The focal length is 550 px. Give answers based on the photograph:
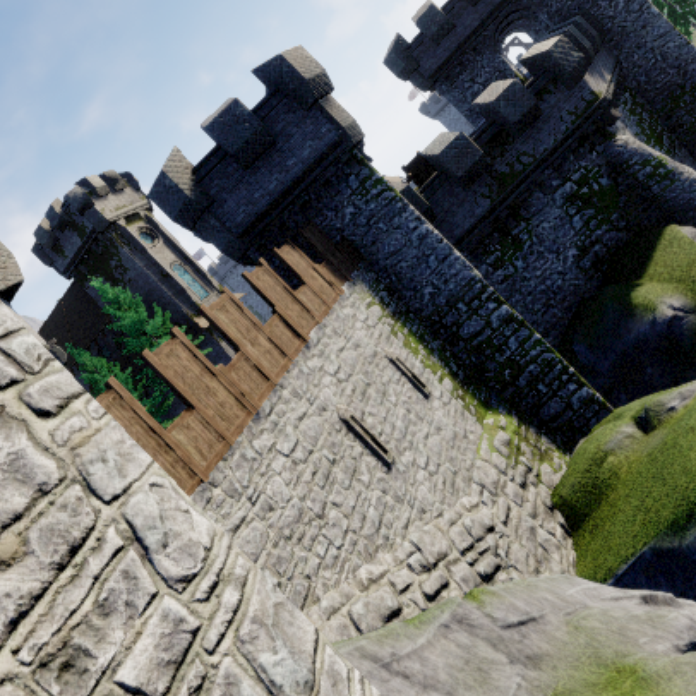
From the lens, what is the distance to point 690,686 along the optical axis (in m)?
6.69

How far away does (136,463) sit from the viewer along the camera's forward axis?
11.1ft

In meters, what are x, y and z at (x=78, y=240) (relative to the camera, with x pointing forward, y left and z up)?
(39.06, 20.73, 8.17)

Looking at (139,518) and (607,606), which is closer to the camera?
(139,518)

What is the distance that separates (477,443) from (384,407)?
3.67 m

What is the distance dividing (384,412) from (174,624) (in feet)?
35.5

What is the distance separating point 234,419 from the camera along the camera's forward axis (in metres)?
9.87

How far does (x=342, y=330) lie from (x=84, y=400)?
11169mm

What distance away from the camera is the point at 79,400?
131 inches

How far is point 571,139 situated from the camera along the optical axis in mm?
23209

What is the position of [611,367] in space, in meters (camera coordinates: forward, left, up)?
(22.04, -9.53, -0.56)

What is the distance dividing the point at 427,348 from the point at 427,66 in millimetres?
21572

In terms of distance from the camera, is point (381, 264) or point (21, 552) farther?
point (381, 264)

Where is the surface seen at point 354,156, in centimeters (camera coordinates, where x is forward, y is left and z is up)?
(1756, -16, 630)

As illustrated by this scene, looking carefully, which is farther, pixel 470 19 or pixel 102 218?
pixel 102 218

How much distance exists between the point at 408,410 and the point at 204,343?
29382mm

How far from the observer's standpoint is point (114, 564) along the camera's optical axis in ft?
9.38

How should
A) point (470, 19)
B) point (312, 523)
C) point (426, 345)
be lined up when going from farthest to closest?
point (470, 19) > point (426, 345) > point (312, 523)

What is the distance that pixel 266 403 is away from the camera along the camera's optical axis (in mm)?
10739

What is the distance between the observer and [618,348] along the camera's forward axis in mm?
21567

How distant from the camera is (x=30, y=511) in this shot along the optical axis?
2.67 metres

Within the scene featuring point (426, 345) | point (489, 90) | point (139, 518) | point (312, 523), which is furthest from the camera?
point (489, 90)

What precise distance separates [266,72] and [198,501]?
13.7m
